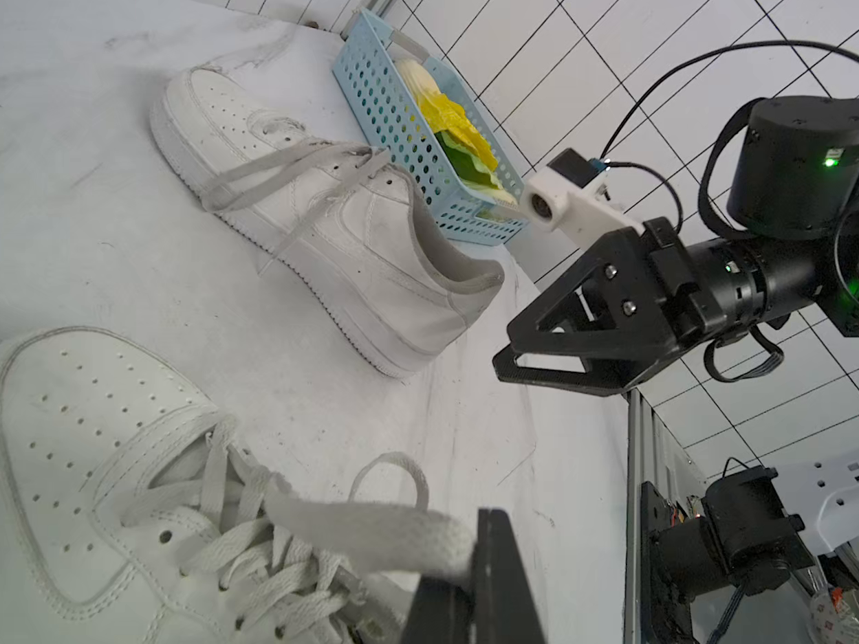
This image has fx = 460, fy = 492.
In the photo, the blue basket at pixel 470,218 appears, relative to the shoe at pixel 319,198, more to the right.
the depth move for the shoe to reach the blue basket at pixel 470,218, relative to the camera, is farther
